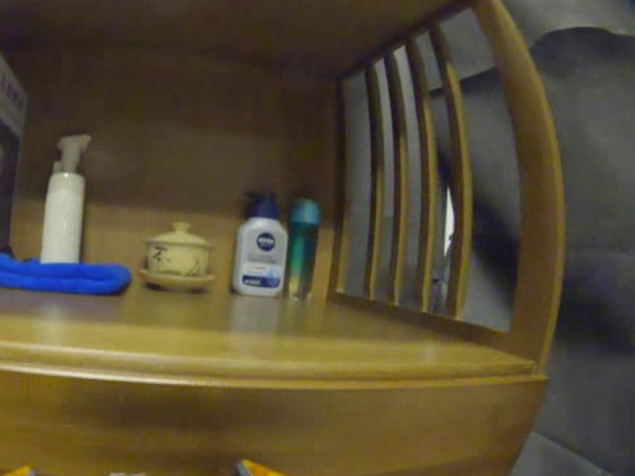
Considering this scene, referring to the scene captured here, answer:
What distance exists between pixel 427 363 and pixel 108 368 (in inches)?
6.61

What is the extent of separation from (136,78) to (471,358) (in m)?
0.51

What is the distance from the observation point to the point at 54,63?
440 mm

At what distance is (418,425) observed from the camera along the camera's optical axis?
8.05 inches

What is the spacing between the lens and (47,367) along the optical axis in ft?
0.43

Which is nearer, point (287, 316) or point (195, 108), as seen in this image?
point (287, 316)

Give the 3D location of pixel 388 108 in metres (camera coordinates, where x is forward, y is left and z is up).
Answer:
(0.508, -0.104, 0.184)

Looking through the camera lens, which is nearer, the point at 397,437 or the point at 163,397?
the point at 163,397

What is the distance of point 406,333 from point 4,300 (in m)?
0.30

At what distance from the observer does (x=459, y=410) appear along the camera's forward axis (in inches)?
8.62

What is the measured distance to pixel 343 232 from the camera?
567mm

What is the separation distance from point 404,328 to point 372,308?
0.11 meters

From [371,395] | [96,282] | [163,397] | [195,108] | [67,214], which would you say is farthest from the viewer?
[195,108]

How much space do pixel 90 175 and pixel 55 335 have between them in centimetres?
36.3

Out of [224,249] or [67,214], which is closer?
[67,214]

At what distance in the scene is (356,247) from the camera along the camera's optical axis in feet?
1.78

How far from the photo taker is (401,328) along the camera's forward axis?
1.176 feet

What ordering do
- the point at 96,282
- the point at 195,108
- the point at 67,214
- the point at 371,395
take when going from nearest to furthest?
the point at 371,395 → the point at 96,282 → the point at 67,214 → the point at 195,108

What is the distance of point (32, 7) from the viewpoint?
1.112ft

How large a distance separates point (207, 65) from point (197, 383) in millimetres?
510

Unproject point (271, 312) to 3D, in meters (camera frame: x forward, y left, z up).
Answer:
(0.362, 0.039, -0.073)

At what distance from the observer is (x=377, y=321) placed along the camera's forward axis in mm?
378

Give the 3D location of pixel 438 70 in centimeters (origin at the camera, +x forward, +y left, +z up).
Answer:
(41.6, -15.5, 20.8)
